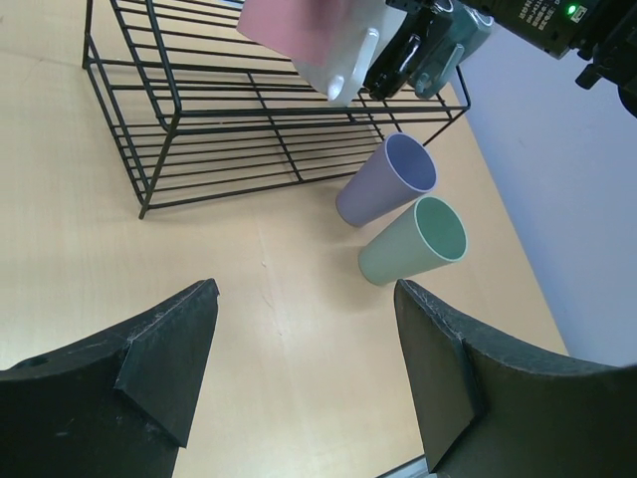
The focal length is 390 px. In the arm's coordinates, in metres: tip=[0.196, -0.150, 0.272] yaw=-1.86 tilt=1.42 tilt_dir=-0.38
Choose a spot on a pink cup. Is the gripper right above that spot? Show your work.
Pink cup: at (297, 29)
Going straight down, the gripper lands at: (165, 386)
Error right in the image: about 0.012 m
Error up in the image: about 0.234 m
Image right, in the arm's axes = (cos(yaw), sin(yaw)) = (cos(-1.86), sin(-1.86)) = (-0.285, -0.958)
Image up, in the arm's axes = (-sin(yaw), cos(yaw)) = (0.958, -0.285)
Move = error right * image right + error up * image up = 0.012 * (-0.285, -0.958) + 0.234 * (0.958, -0.285) = (0.221, -0.078) m
Target = tip + move = (0.196, -0.150) + (0.221, -0.078) = (0.417, -0.228) m
Distance to move = sqrt(0.221^2 + (-0.078)^2) = 0.234 m
Lined up (within 0.02 m)? 0.234 >= 0.02, so no
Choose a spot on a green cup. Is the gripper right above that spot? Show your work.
Green cup: at (414, 238)
Going straight down, the gripper lands at: (165, 386)
Error right in the image: about 0.218 m
Error up in the image: about 0.160 m
Image right, in the arm's axes = (cos(yaw), sin(yaw)) = (cos(-1.86), sin(-1.86)) = (-0.285, -0.958)
Image up, in the arm's axes = (-sin(yaw), cos(yaw)) = (0.958, -0.285)
Move = error right * image right + error up * image up = 0.218 * (-0.285, -0.958) + 0.160 * (0.958, -0.285) = (0.091, -0.254) m
Target = tip + move = (0.196, -0.150) + (0.091, -0.254) = (0.287, -0.404) m
Distance to move = sqrt(0.091^2 + (-0.254)^2) = 0.270 m
Lined up (within 0.02 m)? 0.270 >= 0.02, so no
